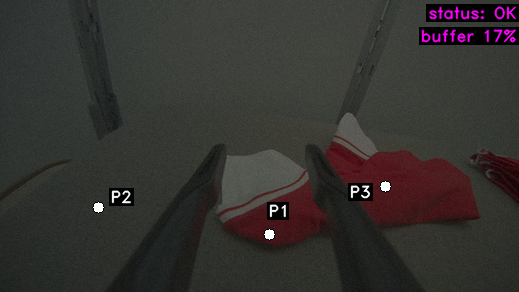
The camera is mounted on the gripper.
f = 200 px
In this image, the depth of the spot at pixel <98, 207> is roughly 22.6 centimeters.
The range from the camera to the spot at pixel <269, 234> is 20.4 centimeters.
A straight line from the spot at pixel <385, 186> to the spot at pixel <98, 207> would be 34.8 centimeters long.
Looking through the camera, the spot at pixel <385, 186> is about 24.5 centimeters away.
